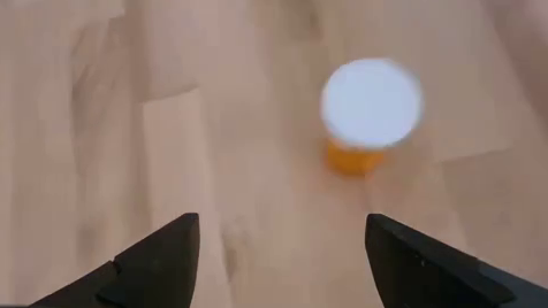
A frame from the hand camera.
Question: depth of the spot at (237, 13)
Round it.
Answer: ~28 centimetres

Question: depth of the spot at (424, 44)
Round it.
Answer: ~26 centimetres

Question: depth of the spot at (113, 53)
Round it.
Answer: ~27 centimetres

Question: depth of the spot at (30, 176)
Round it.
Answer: ~24 centimetres

